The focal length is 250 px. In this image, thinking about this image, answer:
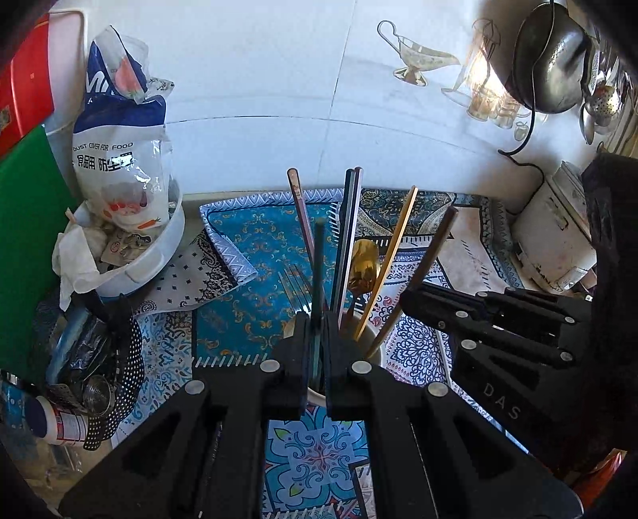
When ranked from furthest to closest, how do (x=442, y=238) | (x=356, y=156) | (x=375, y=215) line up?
(x=375, y=215)
(x=356, y=156)
(x=442, y=238)

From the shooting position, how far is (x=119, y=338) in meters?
0.20

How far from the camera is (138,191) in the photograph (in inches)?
7.62

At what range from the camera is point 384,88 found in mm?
264

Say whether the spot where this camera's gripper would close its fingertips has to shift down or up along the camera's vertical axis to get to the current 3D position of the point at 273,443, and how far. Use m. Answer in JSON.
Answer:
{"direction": "down", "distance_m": 0.171}

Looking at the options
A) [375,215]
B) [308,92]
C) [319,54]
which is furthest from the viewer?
[375,215]

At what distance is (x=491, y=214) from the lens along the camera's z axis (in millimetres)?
466

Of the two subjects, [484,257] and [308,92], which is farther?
[484,257]

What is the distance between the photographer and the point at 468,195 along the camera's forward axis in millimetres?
448

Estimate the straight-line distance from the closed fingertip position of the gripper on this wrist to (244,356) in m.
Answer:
0.18

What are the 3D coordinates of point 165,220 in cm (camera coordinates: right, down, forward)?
(-17.4, -4.1, 23.6)

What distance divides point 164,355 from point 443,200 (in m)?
0.53

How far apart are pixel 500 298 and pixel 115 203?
344mm

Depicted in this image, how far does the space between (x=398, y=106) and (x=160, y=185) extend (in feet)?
1.05

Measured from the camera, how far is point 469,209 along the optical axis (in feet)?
1.54

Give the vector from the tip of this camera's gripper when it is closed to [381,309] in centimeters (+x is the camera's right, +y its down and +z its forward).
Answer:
(8.8, 4.0, 20.6)

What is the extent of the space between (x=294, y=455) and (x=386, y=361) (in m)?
0.17

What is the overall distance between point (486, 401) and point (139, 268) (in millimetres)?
287

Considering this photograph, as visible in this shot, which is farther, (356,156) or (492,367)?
(356,156)

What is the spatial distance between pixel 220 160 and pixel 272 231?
14.0 cm

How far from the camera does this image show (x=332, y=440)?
22.2 cm

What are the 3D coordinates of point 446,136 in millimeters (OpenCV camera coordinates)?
(212, -201, 333)

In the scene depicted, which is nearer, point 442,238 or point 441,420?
point 441,420

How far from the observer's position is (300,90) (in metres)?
0.26

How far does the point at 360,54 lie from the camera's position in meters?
0.22

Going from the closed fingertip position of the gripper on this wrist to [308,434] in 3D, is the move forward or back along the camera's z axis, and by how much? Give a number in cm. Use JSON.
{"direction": "forward", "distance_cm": 9.3}

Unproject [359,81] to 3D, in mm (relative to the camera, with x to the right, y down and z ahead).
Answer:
(51, -226, 254)
